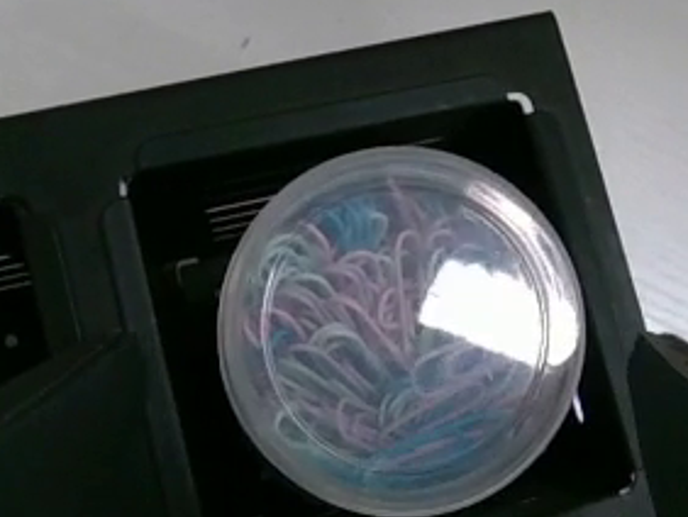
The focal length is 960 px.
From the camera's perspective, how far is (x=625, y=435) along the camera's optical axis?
168 millimetres

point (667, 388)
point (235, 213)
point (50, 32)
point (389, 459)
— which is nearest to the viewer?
point (667, 388)

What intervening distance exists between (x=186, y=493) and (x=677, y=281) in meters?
0.203

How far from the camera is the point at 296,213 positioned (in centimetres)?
15.9

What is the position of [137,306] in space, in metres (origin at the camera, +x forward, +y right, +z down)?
(0.165, -0.035, 0.008)

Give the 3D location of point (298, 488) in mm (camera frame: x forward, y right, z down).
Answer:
(162, -7, 39)

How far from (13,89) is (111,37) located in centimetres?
3.3

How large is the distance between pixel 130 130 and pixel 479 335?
0.070m

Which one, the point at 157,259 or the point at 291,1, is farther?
the point at 291,1

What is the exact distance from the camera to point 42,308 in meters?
0.164

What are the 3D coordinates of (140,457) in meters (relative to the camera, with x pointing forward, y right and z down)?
(0.163, -0.034, 0.033)

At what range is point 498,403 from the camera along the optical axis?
15.7cm

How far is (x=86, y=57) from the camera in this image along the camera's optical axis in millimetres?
304

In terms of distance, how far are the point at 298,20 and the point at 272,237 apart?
0.171 meters

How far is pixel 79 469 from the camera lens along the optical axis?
0.415 ft

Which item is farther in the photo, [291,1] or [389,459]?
[291,1]

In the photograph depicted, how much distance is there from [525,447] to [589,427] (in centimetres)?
2.5

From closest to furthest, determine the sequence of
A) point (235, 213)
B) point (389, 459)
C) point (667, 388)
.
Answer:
1. point (667, 388)
2. point (389, 459)
3. point (235, 213)

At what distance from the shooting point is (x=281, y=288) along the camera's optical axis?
6.23 inches

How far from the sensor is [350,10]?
1.031ft

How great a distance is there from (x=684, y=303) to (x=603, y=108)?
7.1cm

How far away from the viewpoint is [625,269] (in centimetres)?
17.3

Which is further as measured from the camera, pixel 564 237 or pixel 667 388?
pixel 564 237
